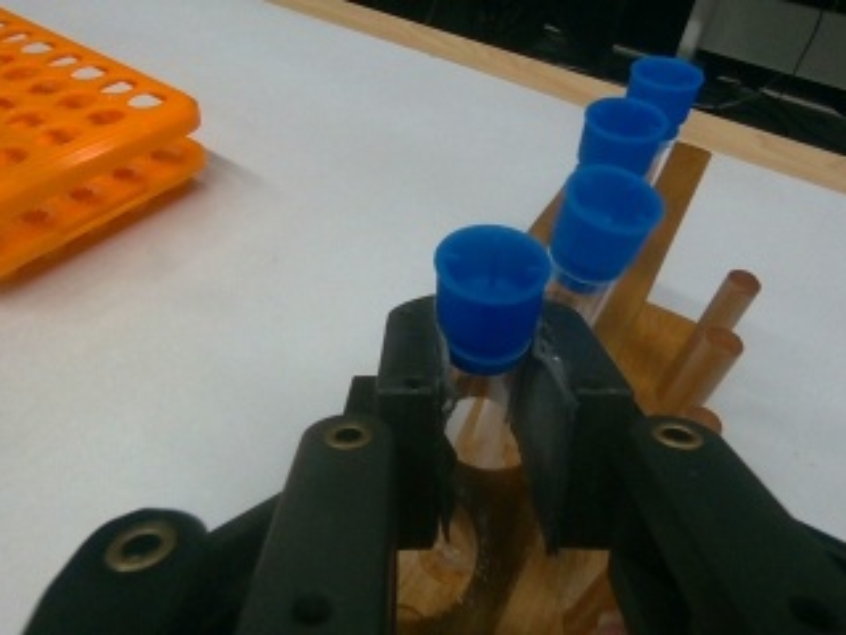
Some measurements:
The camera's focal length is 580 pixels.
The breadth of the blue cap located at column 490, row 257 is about 14 mm.
